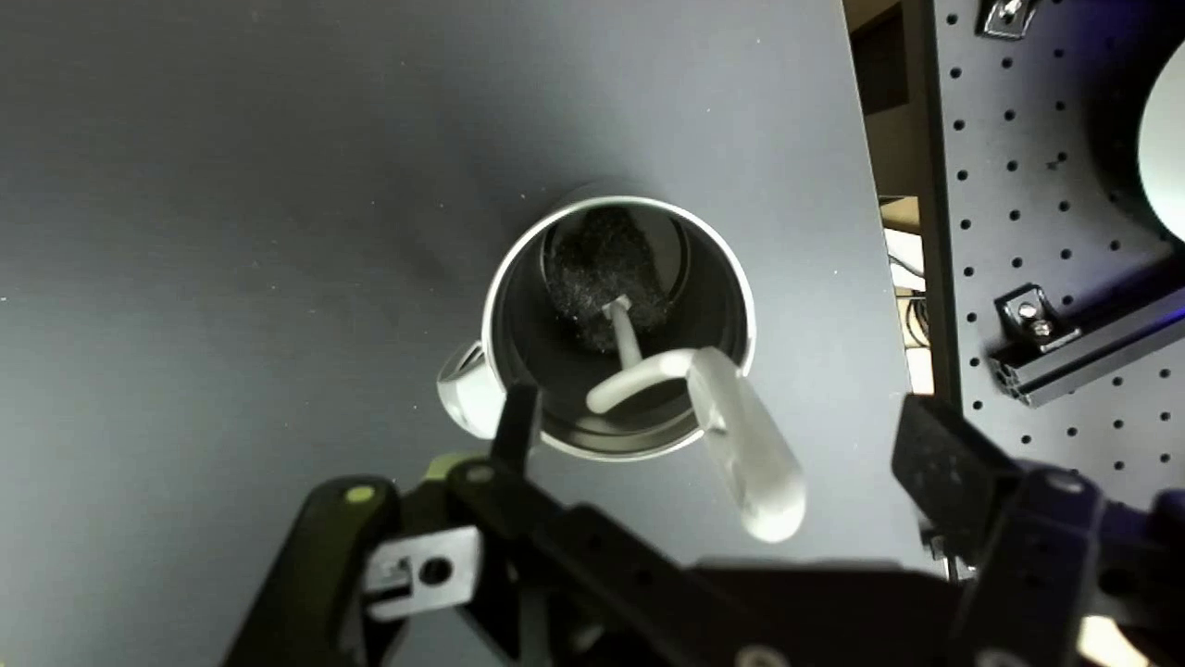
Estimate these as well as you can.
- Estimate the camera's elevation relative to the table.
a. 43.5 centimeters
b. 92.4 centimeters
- a.
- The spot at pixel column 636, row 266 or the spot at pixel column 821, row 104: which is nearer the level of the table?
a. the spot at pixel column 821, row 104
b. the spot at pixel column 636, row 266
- a.
